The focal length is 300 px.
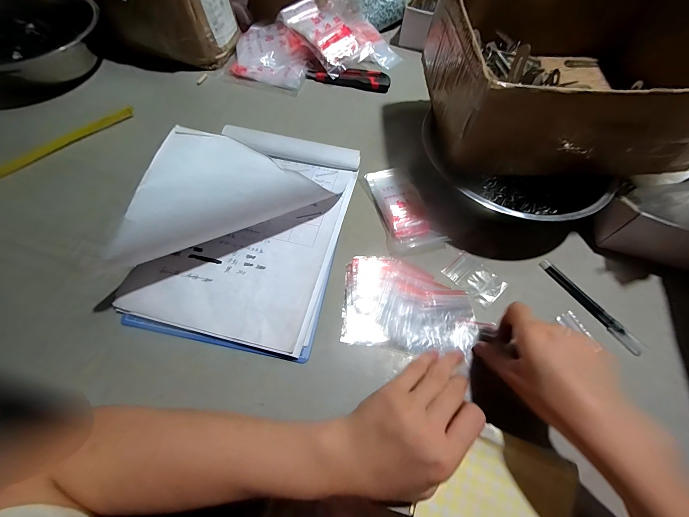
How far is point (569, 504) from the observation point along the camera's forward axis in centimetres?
25.9

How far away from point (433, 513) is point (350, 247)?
11.00 inches

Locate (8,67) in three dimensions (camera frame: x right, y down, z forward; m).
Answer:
(-0.470, -0.267, 0.421)

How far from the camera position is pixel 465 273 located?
1.260 feet

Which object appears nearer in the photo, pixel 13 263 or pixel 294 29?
pixel 13 263

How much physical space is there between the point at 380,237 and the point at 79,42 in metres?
0.580

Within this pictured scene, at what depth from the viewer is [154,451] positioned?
0.767 ft

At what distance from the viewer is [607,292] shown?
1.258ft

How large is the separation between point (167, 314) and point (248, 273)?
0.095 meters

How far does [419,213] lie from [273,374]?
27.4cm

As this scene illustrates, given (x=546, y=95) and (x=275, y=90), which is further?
(x=275, y=90)

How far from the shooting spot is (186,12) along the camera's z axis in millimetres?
478

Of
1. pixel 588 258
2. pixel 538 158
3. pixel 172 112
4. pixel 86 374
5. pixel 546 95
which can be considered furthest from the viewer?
pixel 172 112

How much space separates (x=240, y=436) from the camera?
9.76 inches

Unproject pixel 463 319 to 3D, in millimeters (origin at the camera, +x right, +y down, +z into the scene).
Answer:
(140, 72, 353)

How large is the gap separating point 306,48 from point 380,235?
40.4cm

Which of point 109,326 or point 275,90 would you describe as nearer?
point 109,326

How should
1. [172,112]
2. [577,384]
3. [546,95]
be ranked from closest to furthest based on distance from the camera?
[577,384]
[546,95]
[172,112]

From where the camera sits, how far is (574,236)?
422mm

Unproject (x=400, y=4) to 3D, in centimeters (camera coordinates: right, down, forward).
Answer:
(11.7, -52.9, 62.9)

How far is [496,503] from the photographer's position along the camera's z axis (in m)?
0.265

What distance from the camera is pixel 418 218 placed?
411 millimetres

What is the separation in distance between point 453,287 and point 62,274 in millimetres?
459
